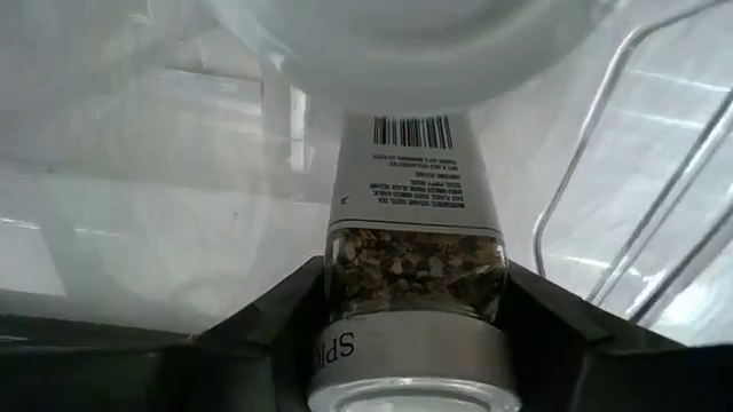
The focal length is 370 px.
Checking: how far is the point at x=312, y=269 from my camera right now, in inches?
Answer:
3.7
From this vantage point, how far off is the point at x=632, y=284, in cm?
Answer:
21.1
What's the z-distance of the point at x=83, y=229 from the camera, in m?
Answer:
0.192
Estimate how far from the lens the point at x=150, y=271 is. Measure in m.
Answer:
0.209
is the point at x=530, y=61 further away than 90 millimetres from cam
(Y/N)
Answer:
Y.
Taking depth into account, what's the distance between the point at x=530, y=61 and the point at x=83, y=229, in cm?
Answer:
22.7
